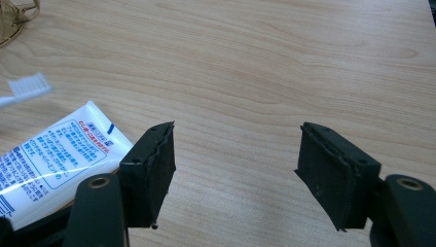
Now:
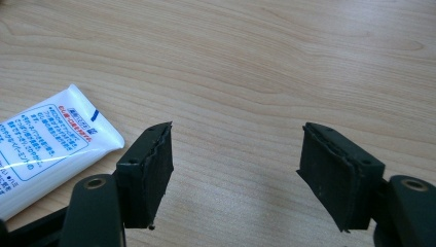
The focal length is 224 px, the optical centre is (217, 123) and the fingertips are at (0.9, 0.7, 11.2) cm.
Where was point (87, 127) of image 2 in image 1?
[104, 139]
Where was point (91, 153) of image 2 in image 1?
[109, 163]
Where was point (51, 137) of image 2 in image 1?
[74, 149]
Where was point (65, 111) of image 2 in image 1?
[84, 126]
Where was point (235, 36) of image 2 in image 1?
[237, 50]
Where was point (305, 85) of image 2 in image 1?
[303, 95]
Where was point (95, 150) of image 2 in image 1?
[112, 161]
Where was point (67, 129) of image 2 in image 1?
[87, 142]
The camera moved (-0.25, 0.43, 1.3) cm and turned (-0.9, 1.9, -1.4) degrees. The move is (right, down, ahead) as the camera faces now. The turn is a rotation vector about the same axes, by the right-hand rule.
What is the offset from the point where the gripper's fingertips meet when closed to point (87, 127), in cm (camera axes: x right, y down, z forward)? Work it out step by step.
Match in image 1: (104, 139)
Lens distortion: small
Without the rotation = (104, 139) rotated by (0.9, -1.9, 1.4) degrees = (94, 133)
Shift in x = 94 - 87 = 7 px, too small to triangulate
Depth by eye ≈ 13.3 cm
Right of the camera = (x - centre x) × depth / focal length = (87 - 217) × 13.3 / 224 = -7.7 cm
Down from the camera = (y - centre y) × depth / focal length = (127 - 123) × 13.3 / 224 = 0.2 cm
From the fingertips = (right, down, depth) - fingertips = (-7.7, 0.2, 13.3) - (0.9, 0.7, 11.2) = (-8.6, -0.5, 2.1) cm
If I closed now, would that point be between the fingertips? no
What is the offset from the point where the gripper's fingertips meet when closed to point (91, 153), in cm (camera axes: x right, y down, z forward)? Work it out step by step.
Match in image 1: (109, 163)
Lens distortion: small
Without the rotation = (109, 163) rotated by (0.9, -1.9, 1.4) degrees = (99, 157)
Shift in x = 99 - 91 = 8 px, too small to triangulate
Depth by eye ≈ 11.9 cm
Right of the camera = (x - centre x) × depth / focal length = (91 - 217) × 11.9 / 224 = -6.7 cm
Down from the camera = (y - centre y) × depth / focal length = (153 - 123) × 11.9 / 224 = 1.6 cm
From the fingertips = (right, down, depth) - fingertips = (-6.7, 1.6, 11.9) - (0.9, 0.7, 11.2) = (-7.6, 0.9, 0.7) cm
If I closed now, would that point be between the fingertips? no
